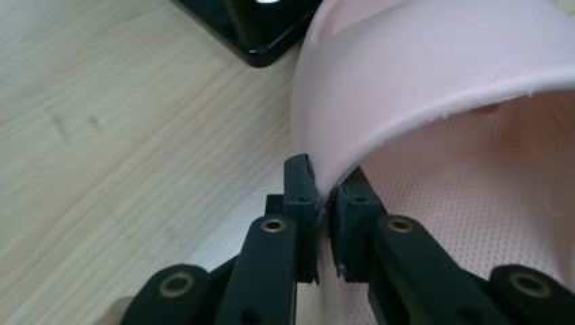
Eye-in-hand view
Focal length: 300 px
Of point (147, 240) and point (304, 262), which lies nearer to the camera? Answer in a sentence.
Point (304, 262) is closer to the camera.
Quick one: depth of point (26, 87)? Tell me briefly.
Depth: 21.7 cm.
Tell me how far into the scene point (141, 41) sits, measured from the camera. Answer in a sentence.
That's 21.7 cm.
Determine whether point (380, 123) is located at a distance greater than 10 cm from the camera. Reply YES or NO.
NO
